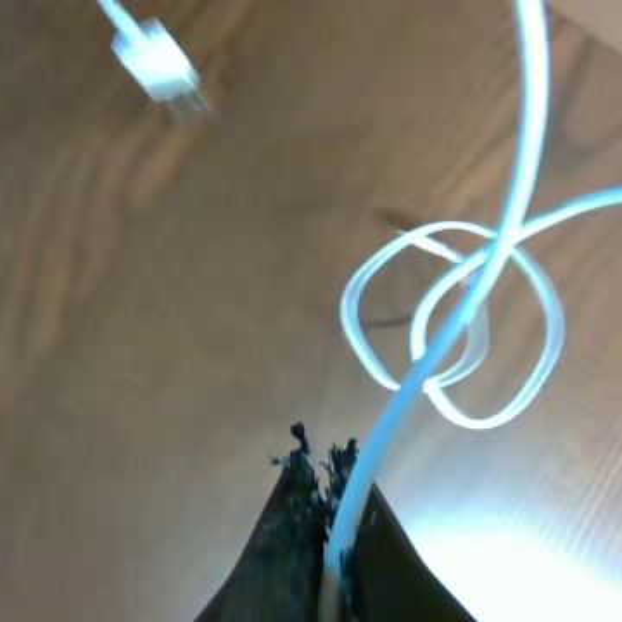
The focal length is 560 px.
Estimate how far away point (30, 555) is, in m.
0.344
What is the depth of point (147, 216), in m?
0.363
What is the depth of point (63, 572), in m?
0.344
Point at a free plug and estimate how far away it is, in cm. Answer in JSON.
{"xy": [154, 63], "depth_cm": 37.0}
